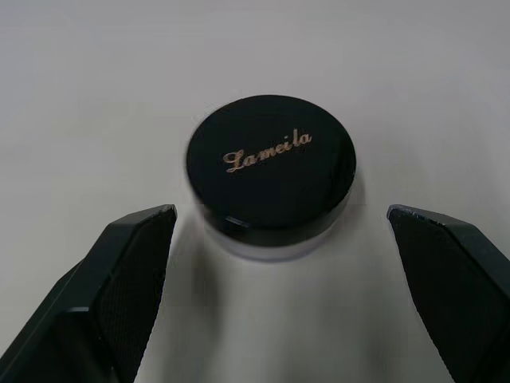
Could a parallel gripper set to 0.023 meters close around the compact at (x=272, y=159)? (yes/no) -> no
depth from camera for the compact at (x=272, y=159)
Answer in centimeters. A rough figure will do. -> 9
